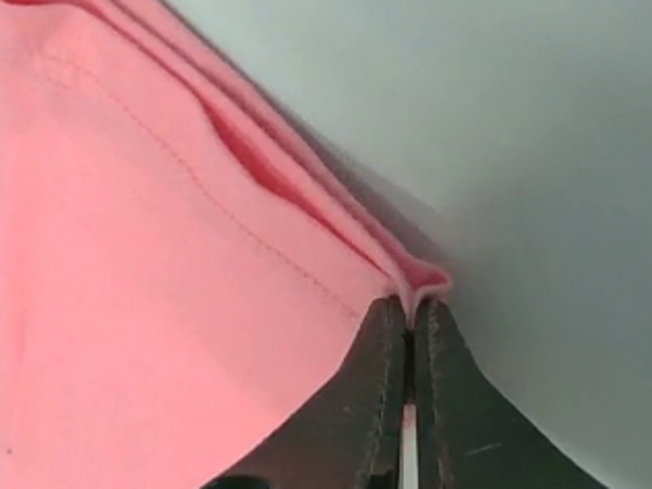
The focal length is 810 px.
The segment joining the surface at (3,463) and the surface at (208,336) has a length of 138 mm.
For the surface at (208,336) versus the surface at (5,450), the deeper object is the surface at (5,450).
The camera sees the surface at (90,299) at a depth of 229 mm.
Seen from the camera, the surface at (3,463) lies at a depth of 295 mm.
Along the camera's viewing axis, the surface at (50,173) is 219 mm out.
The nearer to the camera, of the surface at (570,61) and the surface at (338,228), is the surface at (570,61).
